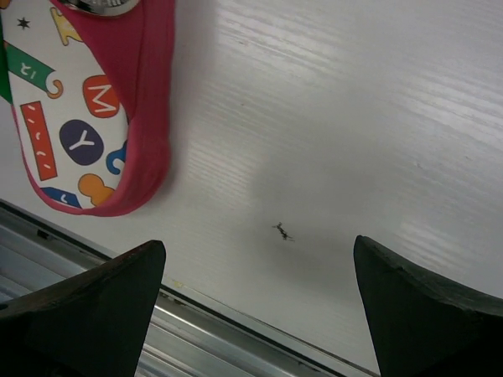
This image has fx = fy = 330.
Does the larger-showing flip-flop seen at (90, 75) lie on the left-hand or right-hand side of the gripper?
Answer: left
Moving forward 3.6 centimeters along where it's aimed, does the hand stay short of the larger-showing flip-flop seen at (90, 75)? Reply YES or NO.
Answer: YES
